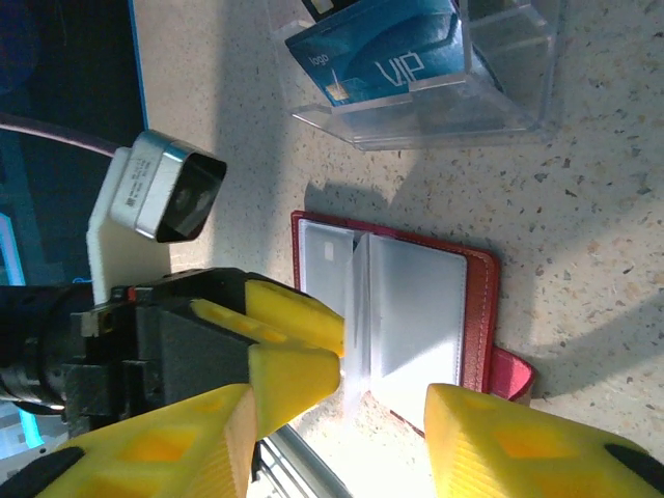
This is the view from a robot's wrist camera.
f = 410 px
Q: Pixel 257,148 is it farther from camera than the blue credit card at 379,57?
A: yes
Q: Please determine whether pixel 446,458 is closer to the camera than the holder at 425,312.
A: yes
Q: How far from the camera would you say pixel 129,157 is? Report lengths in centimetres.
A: Somewhere near 16.5 cm.
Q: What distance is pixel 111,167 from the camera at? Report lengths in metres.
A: Looks like 0.166 m.
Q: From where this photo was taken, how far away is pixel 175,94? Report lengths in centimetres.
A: It's 47.9 cm away.
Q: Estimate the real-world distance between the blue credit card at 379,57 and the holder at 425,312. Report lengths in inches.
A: Close to 4.3 in.
